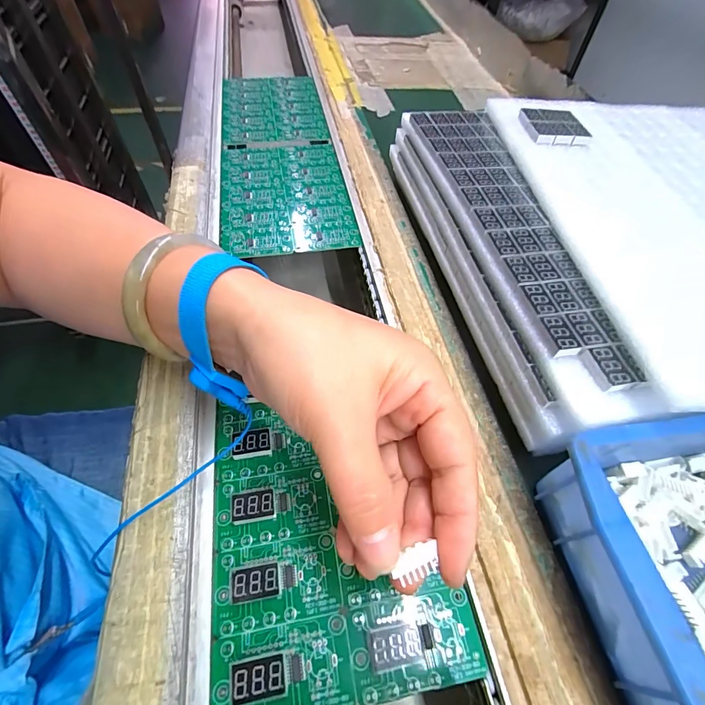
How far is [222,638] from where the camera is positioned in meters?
0.177

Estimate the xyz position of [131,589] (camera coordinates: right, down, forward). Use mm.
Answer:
(-105, 112, 178)

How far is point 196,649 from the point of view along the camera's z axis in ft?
0.558

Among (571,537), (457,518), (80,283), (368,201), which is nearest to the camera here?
(457,518)

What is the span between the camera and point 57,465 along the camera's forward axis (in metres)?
0.373

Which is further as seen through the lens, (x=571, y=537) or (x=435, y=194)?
(x=435, y=194)

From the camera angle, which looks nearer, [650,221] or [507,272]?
[507,272]

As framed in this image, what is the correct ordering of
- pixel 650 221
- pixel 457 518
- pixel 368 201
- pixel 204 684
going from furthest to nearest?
pixel 368 201
pixel 650 221
pixel 204 684
pixel 457 518

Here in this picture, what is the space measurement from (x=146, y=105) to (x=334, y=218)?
1273 mm

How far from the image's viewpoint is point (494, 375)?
23.4 cm

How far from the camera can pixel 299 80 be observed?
0.552 meters

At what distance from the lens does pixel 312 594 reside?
0.189 metres

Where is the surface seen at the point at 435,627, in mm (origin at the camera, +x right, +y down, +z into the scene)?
(40, 134, 183)

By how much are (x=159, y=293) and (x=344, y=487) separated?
125 mm

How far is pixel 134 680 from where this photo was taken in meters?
0.159

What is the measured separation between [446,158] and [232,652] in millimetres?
339

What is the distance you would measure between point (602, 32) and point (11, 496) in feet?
8.559

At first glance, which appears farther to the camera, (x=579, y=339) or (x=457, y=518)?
(x=579, y=339)

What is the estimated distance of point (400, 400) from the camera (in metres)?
0.146

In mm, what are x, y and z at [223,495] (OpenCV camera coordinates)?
(-74, 82, 214)

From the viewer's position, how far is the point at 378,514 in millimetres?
130

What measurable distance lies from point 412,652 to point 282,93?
629 millimetres

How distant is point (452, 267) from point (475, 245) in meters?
0.031
